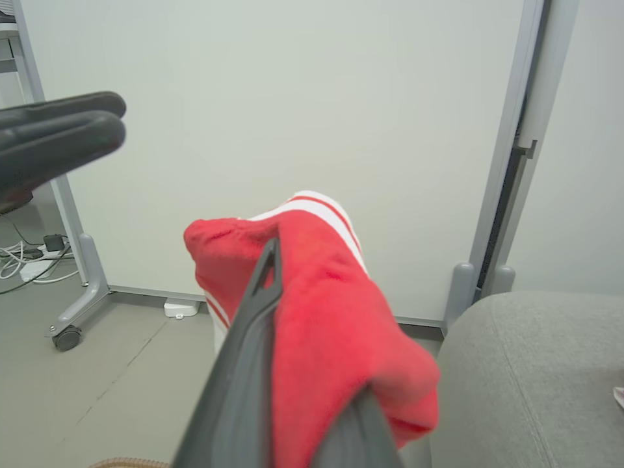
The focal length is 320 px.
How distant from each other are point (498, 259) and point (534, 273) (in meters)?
0.084

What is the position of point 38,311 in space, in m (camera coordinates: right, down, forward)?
(-0.840, 0.239, 0.900)

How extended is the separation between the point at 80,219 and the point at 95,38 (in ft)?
1.498

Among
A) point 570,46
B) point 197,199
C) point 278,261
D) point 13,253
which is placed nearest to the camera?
point 278,261

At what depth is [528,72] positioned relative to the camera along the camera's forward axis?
54.6 centimetres

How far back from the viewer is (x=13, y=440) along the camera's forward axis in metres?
0.556

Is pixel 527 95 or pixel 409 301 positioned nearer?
pixel 527 95

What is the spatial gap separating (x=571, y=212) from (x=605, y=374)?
440mm

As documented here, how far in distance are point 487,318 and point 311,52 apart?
20.43 inches

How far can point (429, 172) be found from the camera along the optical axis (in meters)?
0.639

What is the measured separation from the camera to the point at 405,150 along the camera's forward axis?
62.7cm

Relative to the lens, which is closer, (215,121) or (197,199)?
(215,121)

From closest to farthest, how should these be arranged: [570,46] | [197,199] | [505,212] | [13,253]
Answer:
1. [570,46]
2. [505,212]
3. [197,199]
4. [13,253]

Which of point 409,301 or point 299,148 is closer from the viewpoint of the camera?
point 299,148

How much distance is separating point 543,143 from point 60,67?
996 millimetres

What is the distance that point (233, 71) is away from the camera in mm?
605

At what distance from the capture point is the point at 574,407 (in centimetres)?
27.8

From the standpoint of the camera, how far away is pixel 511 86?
0.557 m

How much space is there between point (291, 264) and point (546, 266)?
791 mm

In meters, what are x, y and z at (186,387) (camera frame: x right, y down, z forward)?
(-0.281, 0.344, 0.688)

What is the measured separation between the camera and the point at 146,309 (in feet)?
3.036

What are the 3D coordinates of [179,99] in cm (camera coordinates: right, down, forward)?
(-27.8, -28.2, 64.2)

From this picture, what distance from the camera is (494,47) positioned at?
1.755 feet
